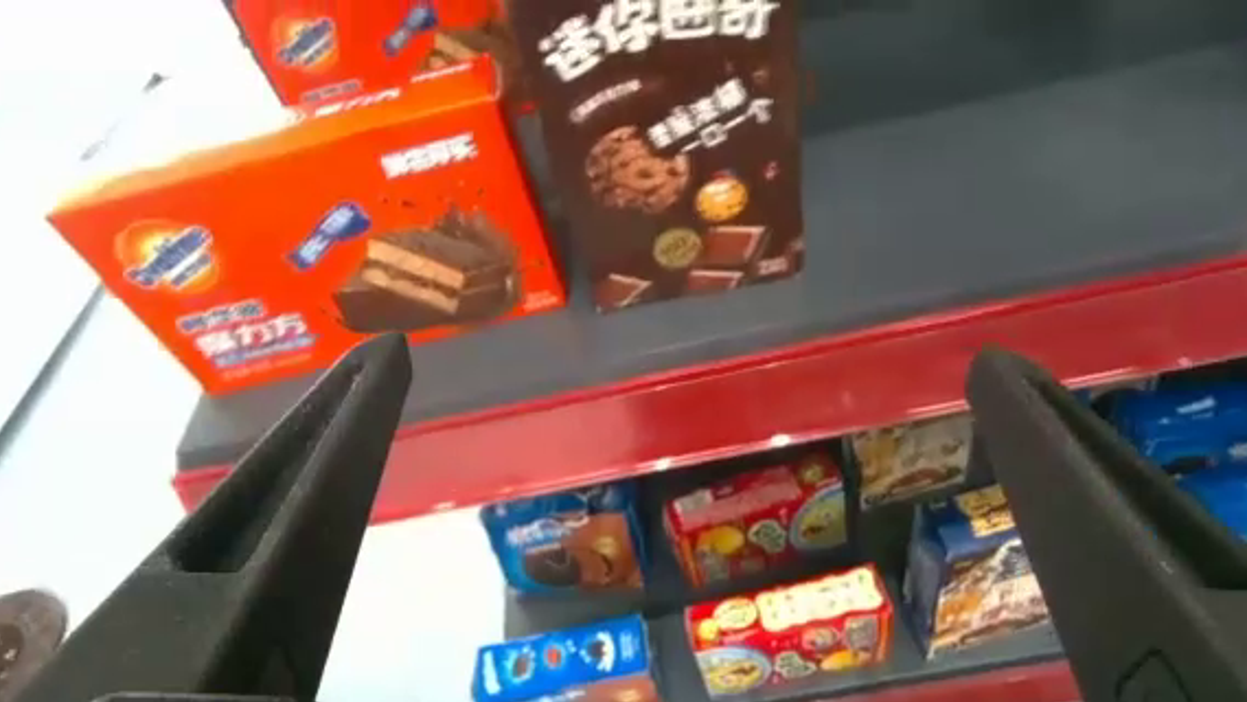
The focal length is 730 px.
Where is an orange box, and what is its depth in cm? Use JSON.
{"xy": [321, 233], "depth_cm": 27.5}
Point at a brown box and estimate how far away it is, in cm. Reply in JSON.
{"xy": [662, 88], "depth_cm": 23.3}
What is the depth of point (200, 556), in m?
0.082
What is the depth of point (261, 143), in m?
0.263
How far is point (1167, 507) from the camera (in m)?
0.089
